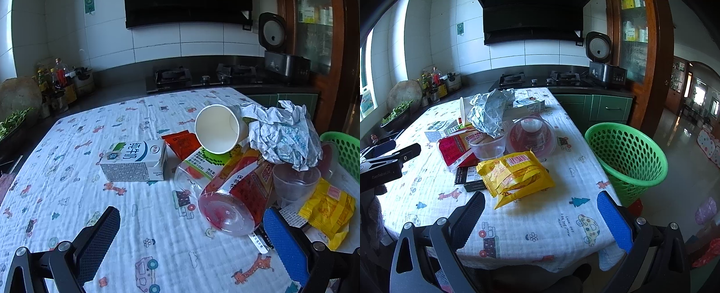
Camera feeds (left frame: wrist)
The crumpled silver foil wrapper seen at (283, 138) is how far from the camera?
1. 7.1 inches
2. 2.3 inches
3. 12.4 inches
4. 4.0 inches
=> 1
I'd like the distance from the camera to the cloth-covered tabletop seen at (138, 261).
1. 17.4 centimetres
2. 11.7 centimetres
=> 1
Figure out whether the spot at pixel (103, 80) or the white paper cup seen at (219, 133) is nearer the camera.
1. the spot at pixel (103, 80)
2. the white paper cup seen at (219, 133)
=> 2
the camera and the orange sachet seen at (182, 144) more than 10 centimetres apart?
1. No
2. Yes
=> 2
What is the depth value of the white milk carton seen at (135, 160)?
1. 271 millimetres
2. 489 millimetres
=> 1
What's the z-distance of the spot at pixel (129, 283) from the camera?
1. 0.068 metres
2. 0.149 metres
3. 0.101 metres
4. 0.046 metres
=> 2
